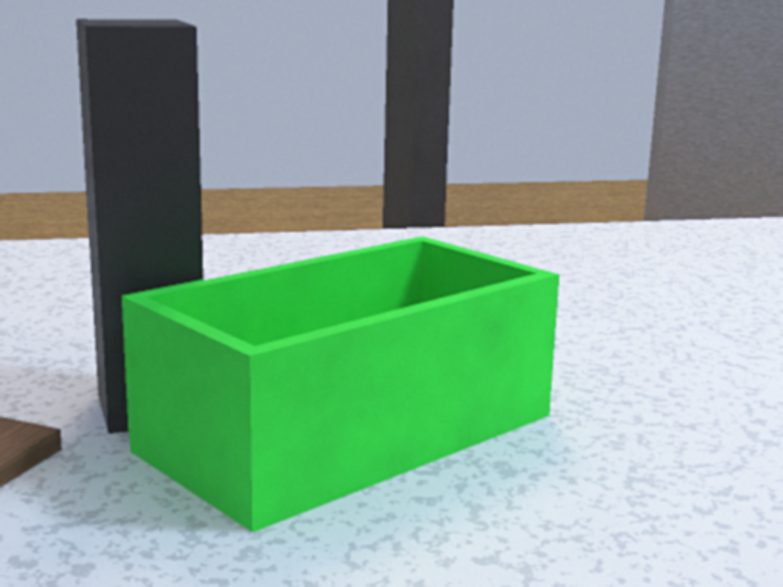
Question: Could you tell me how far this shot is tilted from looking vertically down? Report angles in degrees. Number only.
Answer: 73

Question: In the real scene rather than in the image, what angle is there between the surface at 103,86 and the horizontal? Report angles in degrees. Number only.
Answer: 90

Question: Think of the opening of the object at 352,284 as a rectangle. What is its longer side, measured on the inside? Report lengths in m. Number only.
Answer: 0.172

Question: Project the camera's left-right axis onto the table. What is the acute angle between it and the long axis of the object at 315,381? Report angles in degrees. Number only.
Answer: 42

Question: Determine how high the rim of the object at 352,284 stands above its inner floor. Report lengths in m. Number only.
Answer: 0.069

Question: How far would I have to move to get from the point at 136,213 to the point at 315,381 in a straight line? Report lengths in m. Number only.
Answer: 0.126

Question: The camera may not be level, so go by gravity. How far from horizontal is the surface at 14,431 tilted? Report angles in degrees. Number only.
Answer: 0

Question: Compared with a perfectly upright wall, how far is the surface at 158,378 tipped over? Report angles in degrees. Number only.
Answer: 0

